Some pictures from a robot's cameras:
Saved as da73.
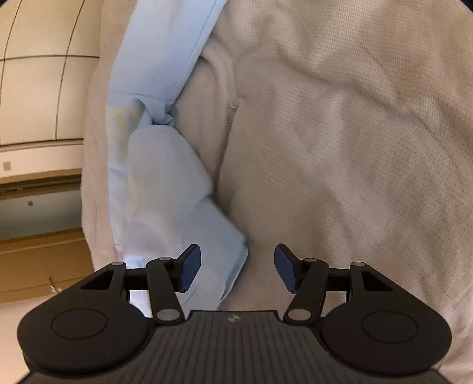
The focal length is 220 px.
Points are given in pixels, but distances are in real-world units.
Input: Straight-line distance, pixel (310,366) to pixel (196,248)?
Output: 9.6 cm
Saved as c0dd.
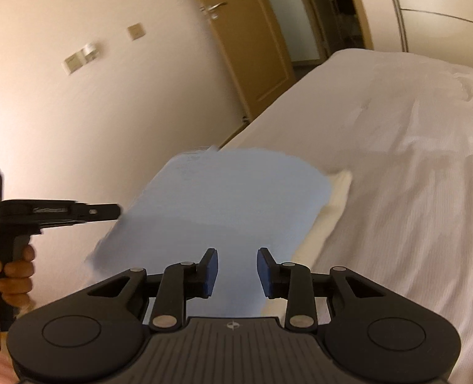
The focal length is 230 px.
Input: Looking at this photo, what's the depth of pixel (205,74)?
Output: 130.1 cm
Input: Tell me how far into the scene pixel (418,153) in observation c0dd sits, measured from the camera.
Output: 25.1 cm
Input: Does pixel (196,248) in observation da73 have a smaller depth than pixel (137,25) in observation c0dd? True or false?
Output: true
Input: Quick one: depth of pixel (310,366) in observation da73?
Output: 3.7 cm
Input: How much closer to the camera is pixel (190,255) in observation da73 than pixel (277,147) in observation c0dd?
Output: 25.6 cm
